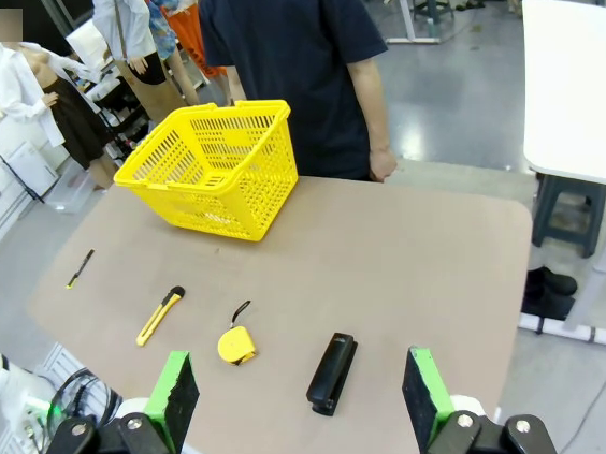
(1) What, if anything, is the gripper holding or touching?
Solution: The gripper isn't holding or touching anything.
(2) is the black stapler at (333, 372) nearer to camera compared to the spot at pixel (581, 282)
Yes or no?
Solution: Yes
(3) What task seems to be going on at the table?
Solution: Tidying tabletop items, probably into a container
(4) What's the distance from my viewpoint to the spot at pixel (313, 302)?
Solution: Roughly 65.0 cm
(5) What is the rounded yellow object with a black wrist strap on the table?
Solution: It looks like a tape measure.
